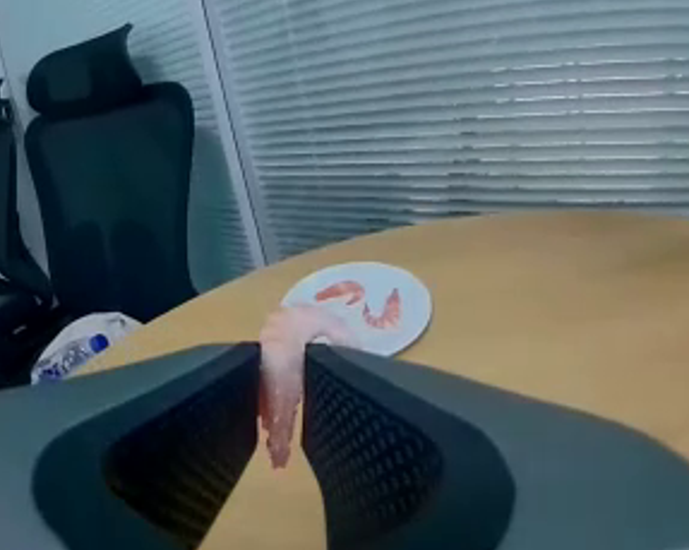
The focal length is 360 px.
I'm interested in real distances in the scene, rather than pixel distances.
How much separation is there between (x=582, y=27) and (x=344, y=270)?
0.431 m

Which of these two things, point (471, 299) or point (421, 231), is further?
point (421, 231)

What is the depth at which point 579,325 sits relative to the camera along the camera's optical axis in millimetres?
324

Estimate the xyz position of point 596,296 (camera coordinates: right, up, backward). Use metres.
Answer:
(0.252, -0.033, -0.347)

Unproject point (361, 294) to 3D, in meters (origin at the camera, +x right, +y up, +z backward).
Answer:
(0.018, -0.021, -0.396)

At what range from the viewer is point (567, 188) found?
492mm

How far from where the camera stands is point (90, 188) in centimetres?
66.2

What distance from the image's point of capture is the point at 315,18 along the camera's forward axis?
471 mm

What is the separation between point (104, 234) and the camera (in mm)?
695

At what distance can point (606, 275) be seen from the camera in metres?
0.370

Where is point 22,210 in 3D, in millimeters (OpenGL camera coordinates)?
(-1248, 177, -1079)

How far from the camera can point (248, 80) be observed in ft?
1.914

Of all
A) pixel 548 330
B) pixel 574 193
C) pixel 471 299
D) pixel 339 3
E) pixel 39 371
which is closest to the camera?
pixel 548 330

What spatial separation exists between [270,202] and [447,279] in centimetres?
44.8

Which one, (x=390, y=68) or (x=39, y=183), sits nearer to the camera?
(x=390, y=68)

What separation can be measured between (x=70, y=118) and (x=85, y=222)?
243 mm

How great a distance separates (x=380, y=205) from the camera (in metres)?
0.633

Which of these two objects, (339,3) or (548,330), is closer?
(548,330)

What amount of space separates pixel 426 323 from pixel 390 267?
3.74 inches

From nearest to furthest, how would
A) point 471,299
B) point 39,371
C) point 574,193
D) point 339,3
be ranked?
point 471,299, point 339,3, point 574,193, point 39,371

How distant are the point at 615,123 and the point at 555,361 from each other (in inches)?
13.46

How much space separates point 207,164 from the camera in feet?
2.340

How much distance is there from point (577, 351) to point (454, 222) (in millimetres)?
262
